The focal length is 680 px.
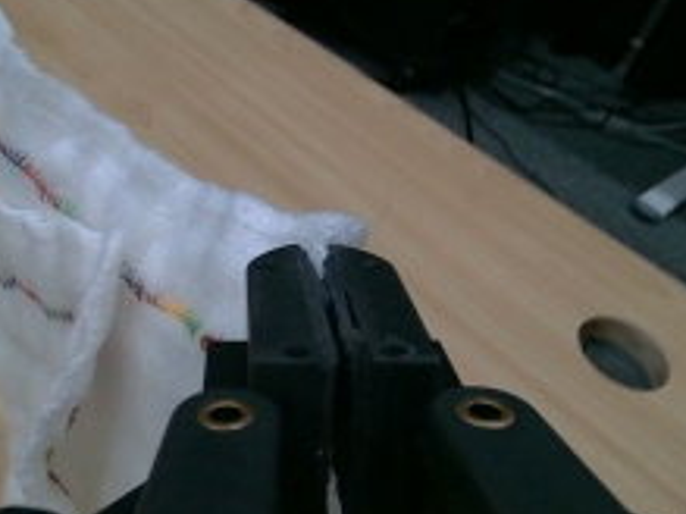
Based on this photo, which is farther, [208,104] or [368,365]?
[208,104]

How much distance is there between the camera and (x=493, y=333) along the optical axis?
37.9 centimetres

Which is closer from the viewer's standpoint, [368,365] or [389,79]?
[368,365]

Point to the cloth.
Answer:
[20, 236]

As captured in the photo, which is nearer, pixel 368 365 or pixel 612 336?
pixel 368 365

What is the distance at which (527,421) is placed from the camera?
0.069 m

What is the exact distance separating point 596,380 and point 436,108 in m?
1.524

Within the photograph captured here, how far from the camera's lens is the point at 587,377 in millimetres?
372

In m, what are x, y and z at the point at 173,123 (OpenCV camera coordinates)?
(-0.114, -0.089, 0.445)

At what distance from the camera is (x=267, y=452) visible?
0.062m

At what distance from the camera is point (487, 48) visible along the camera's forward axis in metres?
1.856

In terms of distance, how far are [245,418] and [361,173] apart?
393 mm

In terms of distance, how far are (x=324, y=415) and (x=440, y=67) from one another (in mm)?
1839

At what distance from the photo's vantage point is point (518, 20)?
181.4 cm

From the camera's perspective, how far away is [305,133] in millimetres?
471

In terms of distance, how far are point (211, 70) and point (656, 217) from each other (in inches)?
56.52

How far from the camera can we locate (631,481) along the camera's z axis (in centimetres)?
33.2

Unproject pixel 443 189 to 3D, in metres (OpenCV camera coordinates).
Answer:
(0.064, -0.044, 0.460)
